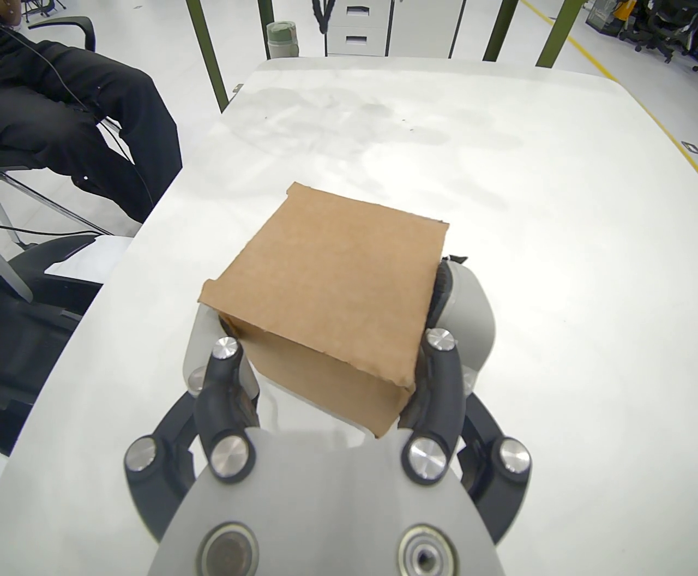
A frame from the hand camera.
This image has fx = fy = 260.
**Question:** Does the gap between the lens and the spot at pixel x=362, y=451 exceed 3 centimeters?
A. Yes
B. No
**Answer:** A

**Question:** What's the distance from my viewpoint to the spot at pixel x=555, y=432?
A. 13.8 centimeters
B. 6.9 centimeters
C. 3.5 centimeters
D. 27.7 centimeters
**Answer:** A

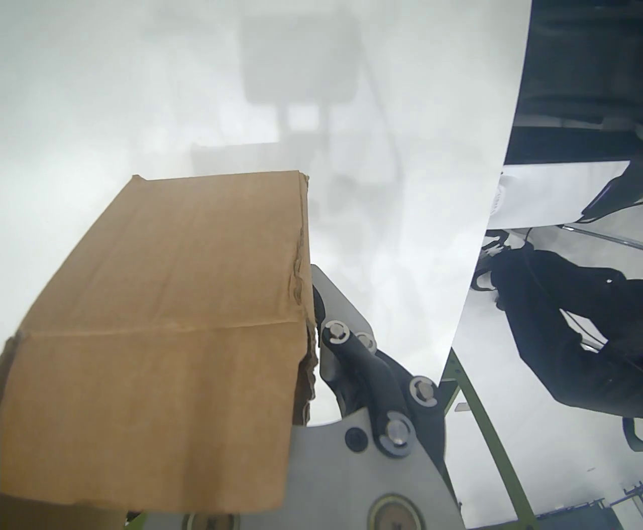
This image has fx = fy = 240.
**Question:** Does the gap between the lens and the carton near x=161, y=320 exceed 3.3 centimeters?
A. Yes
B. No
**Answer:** A

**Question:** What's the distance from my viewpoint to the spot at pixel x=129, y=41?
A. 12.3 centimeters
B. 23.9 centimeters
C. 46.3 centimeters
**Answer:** A

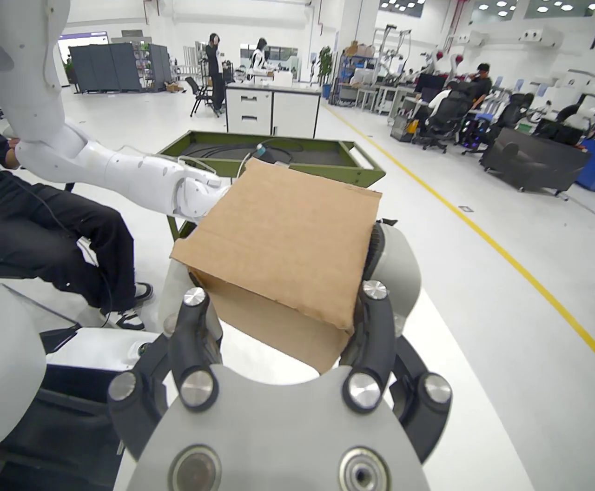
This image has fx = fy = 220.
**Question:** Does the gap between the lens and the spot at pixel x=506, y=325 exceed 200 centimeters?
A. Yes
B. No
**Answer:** B

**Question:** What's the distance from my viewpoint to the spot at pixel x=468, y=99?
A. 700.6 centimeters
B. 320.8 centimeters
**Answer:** B

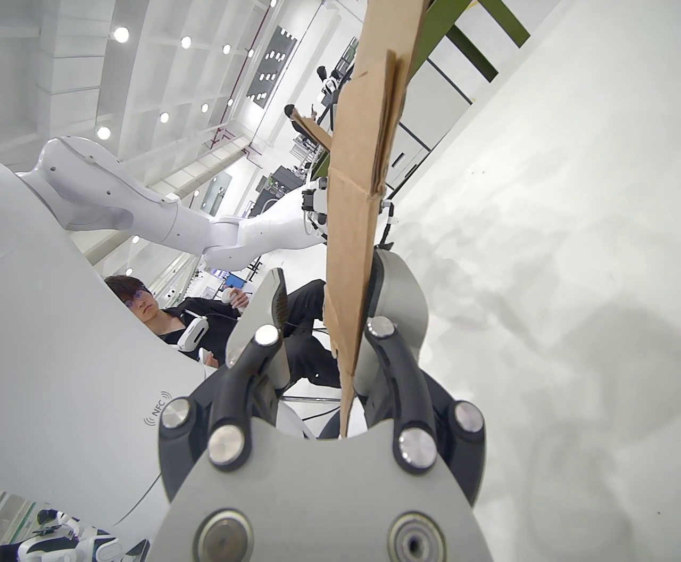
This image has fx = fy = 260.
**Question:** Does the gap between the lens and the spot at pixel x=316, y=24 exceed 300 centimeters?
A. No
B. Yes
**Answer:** B

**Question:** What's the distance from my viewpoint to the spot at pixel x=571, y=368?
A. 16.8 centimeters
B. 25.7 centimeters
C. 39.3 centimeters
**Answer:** A

